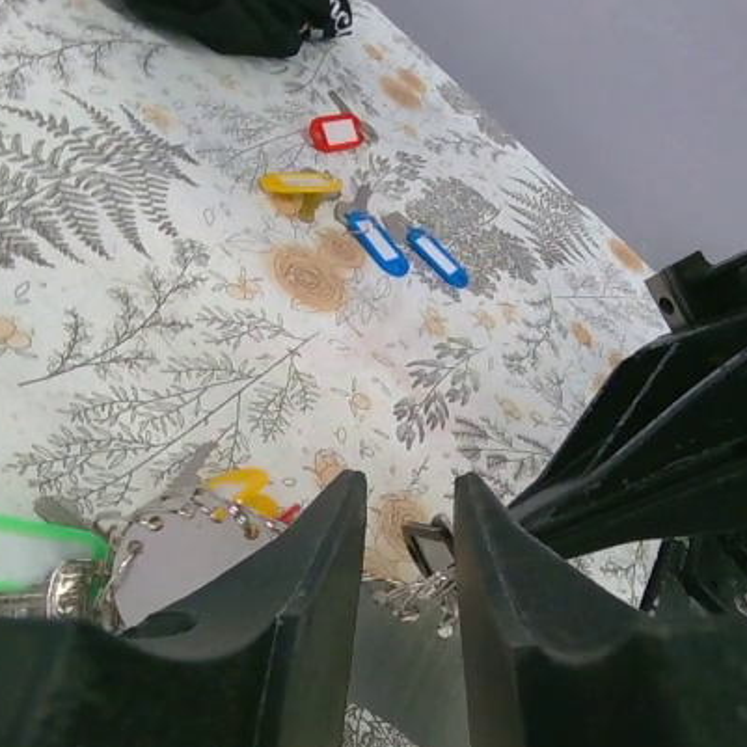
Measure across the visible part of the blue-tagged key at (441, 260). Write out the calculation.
Actual size: about 4.8 cm
Endpoints: (411, 229), (466, 285)
Apparent size = sqrt((466 - 411)^2 + (285 - 229)^2) = 78 px
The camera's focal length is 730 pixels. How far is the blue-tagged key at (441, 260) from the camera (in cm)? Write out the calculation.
Distance = focal length * actual size / apparent size = 730 * 4.8 / 78 = 44.9 cm
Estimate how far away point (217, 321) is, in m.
0.31
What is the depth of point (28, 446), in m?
0.23
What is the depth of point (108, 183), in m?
0.33
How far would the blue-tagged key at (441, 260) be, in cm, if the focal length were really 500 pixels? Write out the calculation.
Distance = focal length * actual size / apparent size = 500 * 4.8 / 78 = 30.8 cm
